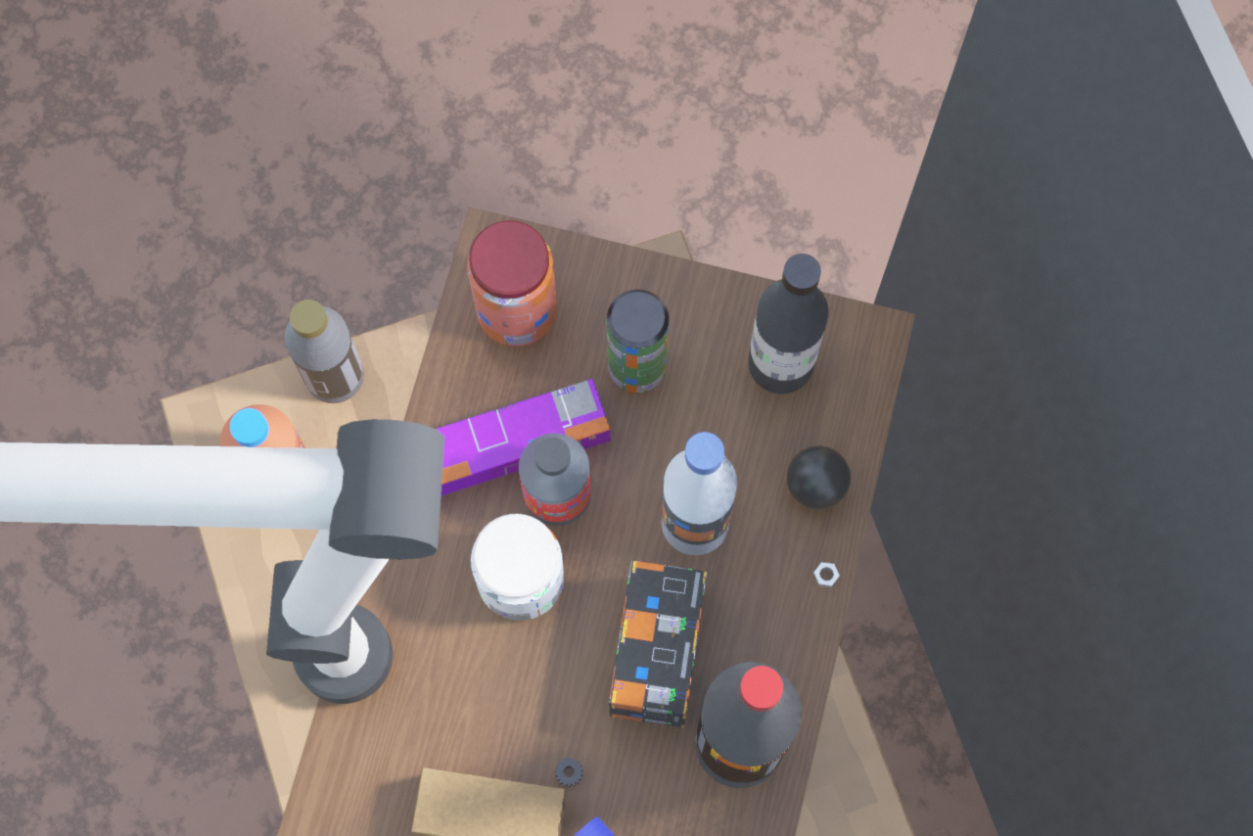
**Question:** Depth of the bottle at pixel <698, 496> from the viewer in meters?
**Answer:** 1.60

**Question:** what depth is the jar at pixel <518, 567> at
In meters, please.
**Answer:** 1.65

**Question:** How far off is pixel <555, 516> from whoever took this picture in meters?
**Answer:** 1.73

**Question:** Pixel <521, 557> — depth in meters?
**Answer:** 1.66

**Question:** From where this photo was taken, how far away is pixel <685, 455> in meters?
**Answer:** 1.55

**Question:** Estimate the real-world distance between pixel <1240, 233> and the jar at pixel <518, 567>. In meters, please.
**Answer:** 0.66

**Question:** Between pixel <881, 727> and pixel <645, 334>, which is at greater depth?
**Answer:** pixel <881, 727>

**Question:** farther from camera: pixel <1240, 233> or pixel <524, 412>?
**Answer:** pixel <524, 412>

